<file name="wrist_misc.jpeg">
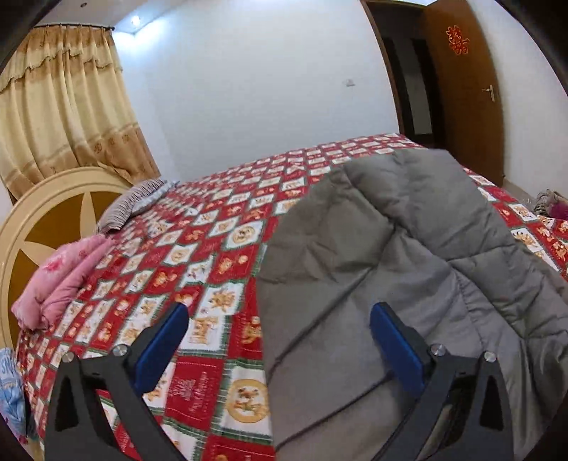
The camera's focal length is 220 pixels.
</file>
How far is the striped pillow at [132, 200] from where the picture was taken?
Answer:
1157 mm.
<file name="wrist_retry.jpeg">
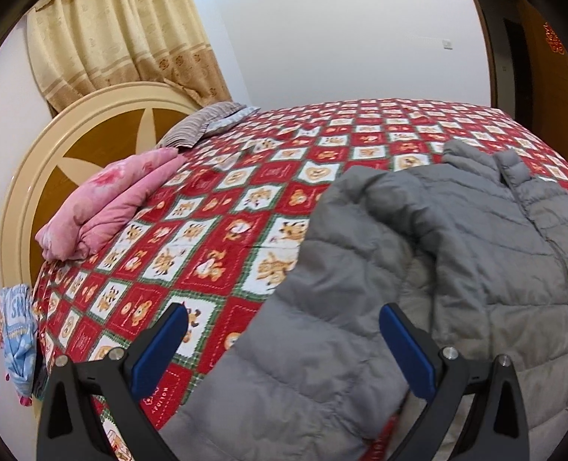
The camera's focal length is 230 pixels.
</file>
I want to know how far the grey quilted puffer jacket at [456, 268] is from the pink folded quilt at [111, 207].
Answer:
703 mm.
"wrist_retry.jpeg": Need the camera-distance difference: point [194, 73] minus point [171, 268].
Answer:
984 mm.
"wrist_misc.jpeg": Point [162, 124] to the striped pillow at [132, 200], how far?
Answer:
1414 mm.
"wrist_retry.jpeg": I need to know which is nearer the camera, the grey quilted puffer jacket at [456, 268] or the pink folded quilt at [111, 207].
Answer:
The grey quilted puffer jacket.
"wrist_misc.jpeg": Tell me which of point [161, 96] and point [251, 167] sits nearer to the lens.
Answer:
Point [251, 167].
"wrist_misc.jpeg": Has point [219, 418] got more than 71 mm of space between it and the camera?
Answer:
Yes.
